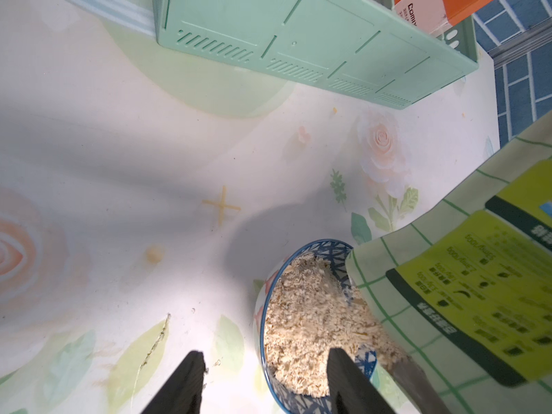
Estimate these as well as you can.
Q1. distance camera point x=197, y=68
[centimeters]
A1. It's roughly 19.7 cm from the lens.

Q2. camera-to-point x=330, y=28 minus camera-to-point x=108, y=300 (centimeters)?
A2. Point x=330, y=28 is 4.6 cm farther back.

Q3. What's the camera depth reading for point x=217, y=169 (centimeters)?
A3. I'd say 19.5 cm.

Q4. What depth would a depth sensor at the camera report for point x=2, y=168 (centimeters)?
A4. About 12.7 cm from the camera.

